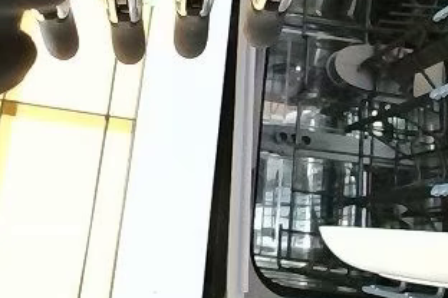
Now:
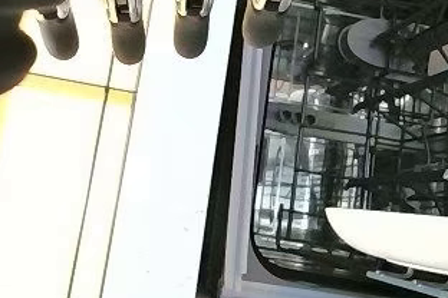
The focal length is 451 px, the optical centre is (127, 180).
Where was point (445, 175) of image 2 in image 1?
[433, 191]
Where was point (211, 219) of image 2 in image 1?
[212, 242]
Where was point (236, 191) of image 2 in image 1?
[234, 214]
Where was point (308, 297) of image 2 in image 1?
out of view
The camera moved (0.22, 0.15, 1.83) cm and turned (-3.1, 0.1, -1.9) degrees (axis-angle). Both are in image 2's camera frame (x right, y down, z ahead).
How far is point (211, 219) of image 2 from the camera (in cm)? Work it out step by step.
In image 1: (212, 242)
Lens distortion: small
Corrected for the turn = (212, 242) rotated by (3.1, -0.1, 1.9) degrees = (209, 220)
Parallax in x = 209 - 211 = -2 px, too small to triangulate
Depth by eye ≈ 31.0 cm
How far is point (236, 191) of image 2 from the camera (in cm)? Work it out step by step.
In image 1: (234, 214)
Lens distortion: small
Corrected for the turn = (234, 214) rotated by (3.1, -0.1, 1.9) degrees = (232, 193)
Parallax in x = 232 - 236 = -4 px, too small to triangulate
Depth by eye ≈ 30.9 cm
